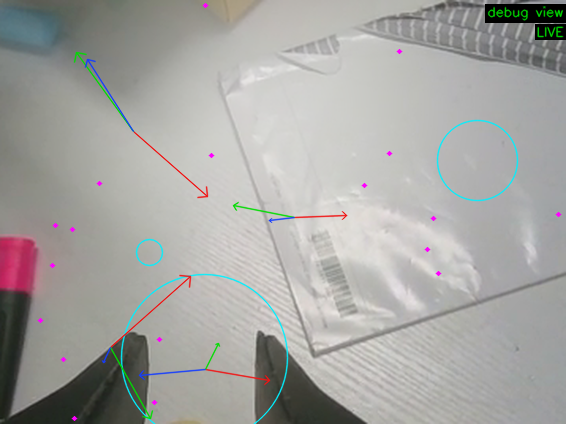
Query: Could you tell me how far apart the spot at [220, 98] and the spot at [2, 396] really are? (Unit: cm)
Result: 22.0
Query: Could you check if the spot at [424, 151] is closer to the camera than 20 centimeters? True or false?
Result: false
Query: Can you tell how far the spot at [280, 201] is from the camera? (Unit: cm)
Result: 36.4
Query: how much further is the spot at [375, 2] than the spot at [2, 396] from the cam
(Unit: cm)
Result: 9.5
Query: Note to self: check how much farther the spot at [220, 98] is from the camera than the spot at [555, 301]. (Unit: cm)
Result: 5.8
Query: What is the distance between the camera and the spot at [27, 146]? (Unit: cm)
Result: 39.3
